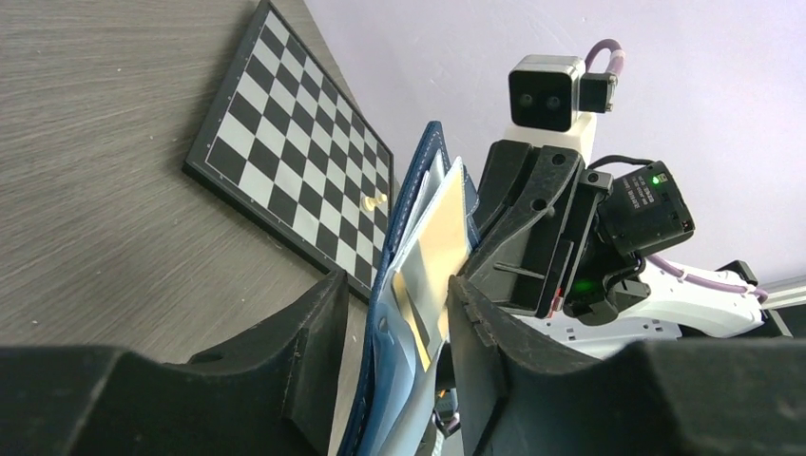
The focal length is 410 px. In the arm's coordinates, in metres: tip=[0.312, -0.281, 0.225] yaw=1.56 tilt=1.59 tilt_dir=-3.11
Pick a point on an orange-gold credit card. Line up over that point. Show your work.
Orange-gold credit card: at (439, 249)
Going straight down, the gripper lands at: (84, 396)
Offset right in the picture ≈ 0.017 m
Offset up in the picture ≈ 0.020 m
Picture right, in the arm's axes = (cos(yaw), sin(yaw)) = (cos(1.56), sin(1.56)) = (0.011, 1.000)
Picture up, in the arm's axes = (-sin(yaw), cos(yaw)) = (-1.000, 0.011)
Move = offset right × picture right + offset up × picture up = 0.017 × (0.011, 1.000) + 0.020 × (-1.000, 0.011) = (-0.020, 0.017) m
New position = tip + move = (0.312, -0.281) + (-0.020, 0.017) = (0.292, -0.264) m
Distance to move = √((-0.020)² + 0.017²) = 0.026 m
Already lined up (within 0.02 m)? 0.026 ≥ 0.02, so no
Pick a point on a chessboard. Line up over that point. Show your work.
Chessboard: at (285, 143)
Going straight down, the gripper lands at: (84, 396)
Offset right in the picture ≈ 0.058 m
Offset up in the picture ≈ 0.290 m
Picture right, in the arm's axes = (cos(yaw), sin(yaw)) = (cos(1.56), sin(1.56)) = (0.011, 1.000)
Picture up, in the arm's axes = (-sin(yaw), cos(yaw)) = (-1.000, 0.011)
Move = offset right × picture right + offset up × picture up = 0.058 × (0.011, 1.000) + 0.290 × (-1.000, 0.011) = (-0.289, 0.061) m
New position = tip + move = (0.312, -0.281) + (-0.289, 0.061) = (0.023, -0.220) m
Distance to move = √((-0.289)² + 0.061²) = 0.295 m
Already lined up (within 0.02 m)? 0.295 ≥ 0.02, so no
